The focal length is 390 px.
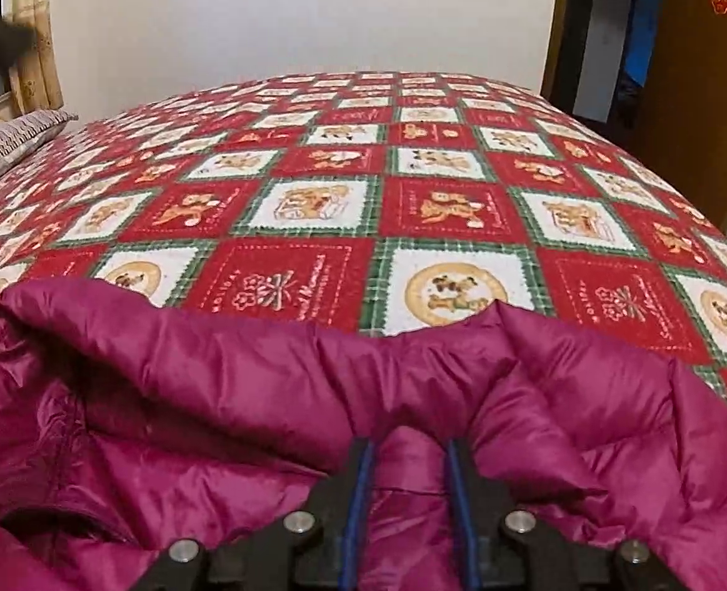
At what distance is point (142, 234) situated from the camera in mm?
242

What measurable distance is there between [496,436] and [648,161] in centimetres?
254.1

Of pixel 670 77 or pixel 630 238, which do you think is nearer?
pixel 630 238

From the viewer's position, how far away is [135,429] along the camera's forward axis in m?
0.118

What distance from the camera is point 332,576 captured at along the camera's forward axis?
2.29 inches

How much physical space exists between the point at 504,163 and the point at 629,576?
347 millimetres

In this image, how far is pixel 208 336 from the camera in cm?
12.3

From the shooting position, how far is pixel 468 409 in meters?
0.114

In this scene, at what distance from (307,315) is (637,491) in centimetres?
15.2

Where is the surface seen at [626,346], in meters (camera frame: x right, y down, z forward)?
(0.105, 0.017, 0.127)

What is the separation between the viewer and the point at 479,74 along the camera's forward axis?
1.628 metres

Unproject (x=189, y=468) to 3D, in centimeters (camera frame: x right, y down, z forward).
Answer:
(-6.0, 5.4, 10.9)

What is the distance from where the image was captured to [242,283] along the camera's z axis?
0.196 metres

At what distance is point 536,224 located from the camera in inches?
9.39

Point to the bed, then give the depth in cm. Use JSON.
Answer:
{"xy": [449, 176], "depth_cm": 29.7}

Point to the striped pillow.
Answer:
[4,149]

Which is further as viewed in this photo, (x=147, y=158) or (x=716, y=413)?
(x=147, y=158)

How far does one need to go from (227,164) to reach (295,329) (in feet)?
0.897

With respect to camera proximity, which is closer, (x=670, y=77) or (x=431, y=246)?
(x=431, y=246)
